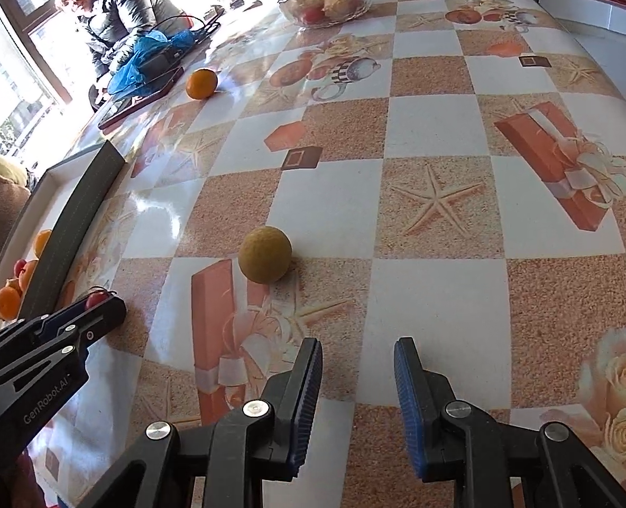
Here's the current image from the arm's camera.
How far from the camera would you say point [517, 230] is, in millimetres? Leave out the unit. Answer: 129
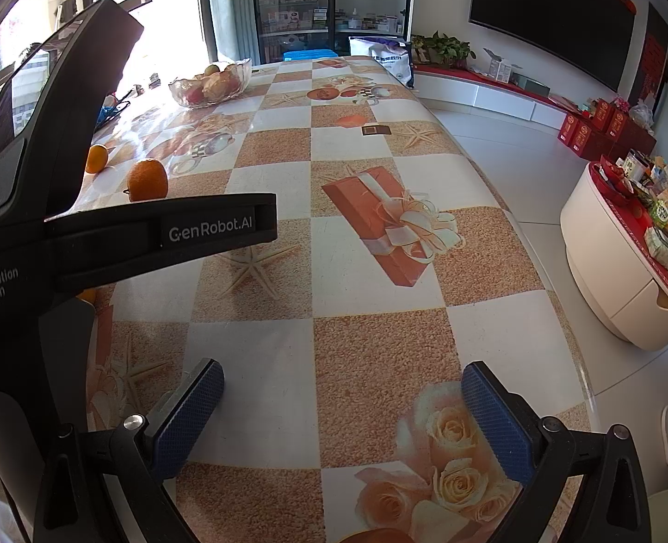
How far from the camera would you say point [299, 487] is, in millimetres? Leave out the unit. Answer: 82
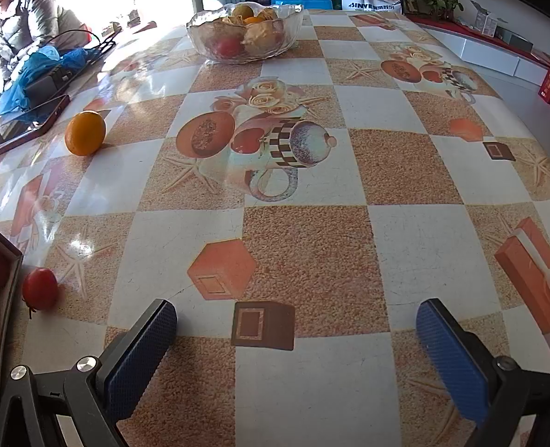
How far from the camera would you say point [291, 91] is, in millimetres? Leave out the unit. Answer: 211
